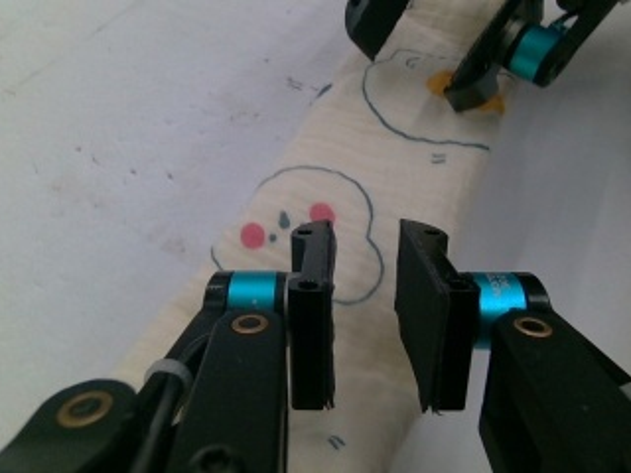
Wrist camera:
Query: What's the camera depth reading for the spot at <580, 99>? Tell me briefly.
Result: 212 mm, roughly.
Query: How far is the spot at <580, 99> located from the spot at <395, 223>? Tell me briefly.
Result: Approximately 156 mm.
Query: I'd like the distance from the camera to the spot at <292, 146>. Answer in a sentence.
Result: The depth is 144 mm.
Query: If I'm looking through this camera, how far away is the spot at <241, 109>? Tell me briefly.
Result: Maybe 188 mm.
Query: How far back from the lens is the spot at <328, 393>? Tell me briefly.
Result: Estimated at 79 mm.
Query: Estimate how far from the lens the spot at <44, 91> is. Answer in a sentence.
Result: That's 185 mm.
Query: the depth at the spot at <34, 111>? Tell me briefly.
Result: Maybe 179 mm.
